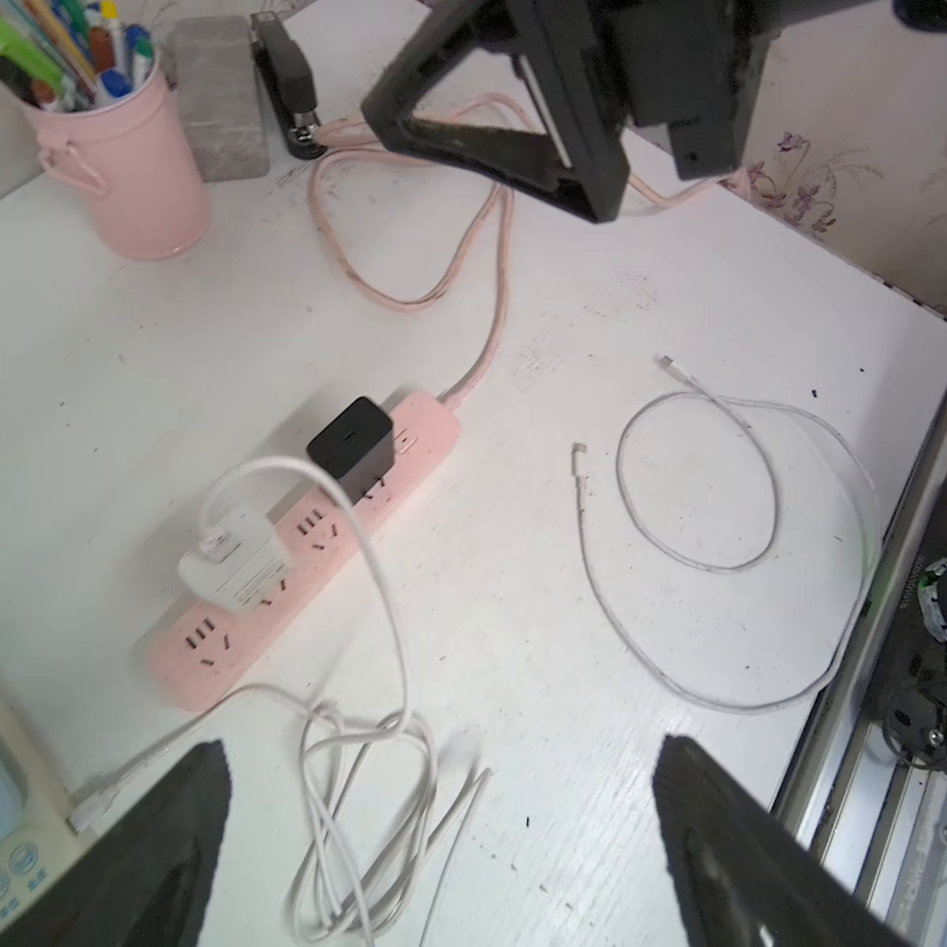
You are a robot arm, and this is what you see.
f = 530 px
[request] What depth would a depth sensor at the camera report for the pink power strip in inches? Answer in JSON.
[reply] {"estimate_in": 11.8}
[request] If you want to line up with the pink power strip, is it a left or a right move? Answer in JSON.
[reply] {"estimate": "left"}
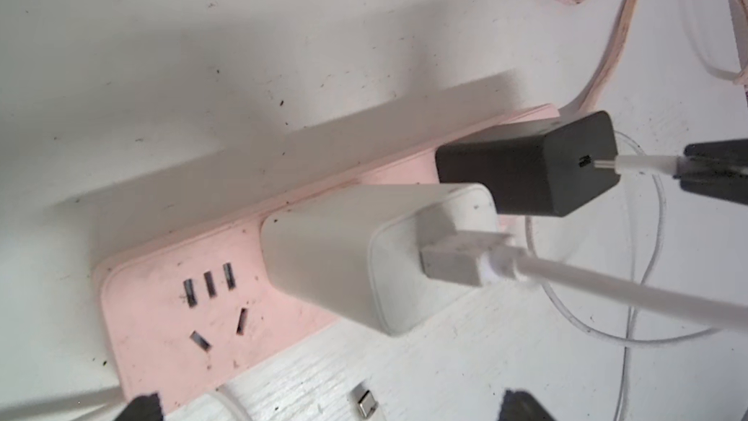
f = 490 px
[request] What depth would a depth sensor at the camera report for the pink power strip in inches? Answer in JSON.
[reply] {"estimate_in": 5.7}
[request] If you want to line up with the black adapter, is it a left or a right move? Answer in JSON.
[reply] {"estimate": "right"}
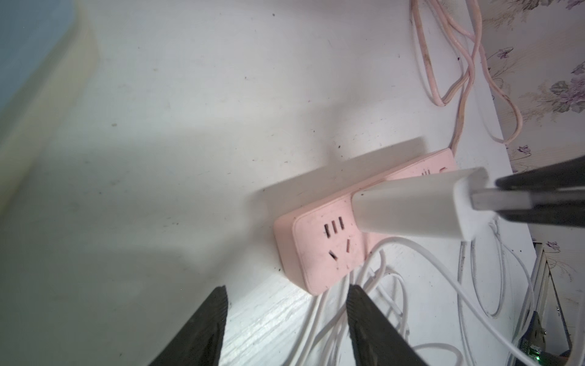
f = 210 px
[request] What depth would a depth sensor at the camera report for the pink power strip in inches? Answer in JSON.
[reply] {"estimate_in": 4.8}
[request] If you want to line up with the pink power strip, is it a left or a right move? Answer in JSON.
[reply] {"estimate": "right"}
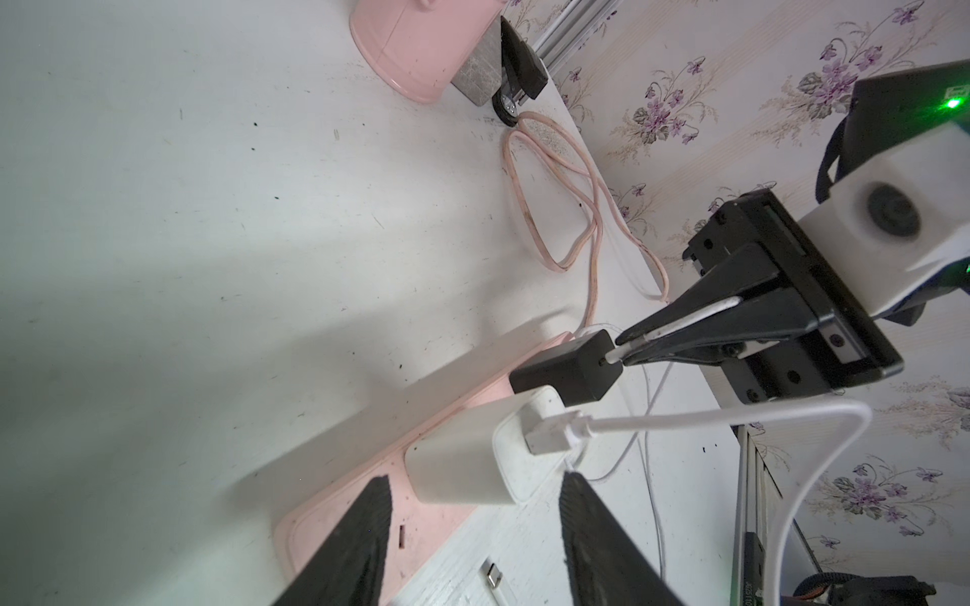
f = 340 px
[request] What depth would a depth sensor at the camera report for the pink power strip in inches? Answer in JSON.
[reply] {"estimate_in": 5.8}
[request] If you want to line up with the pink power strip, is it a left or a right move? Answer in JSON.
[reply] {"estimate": "left"}
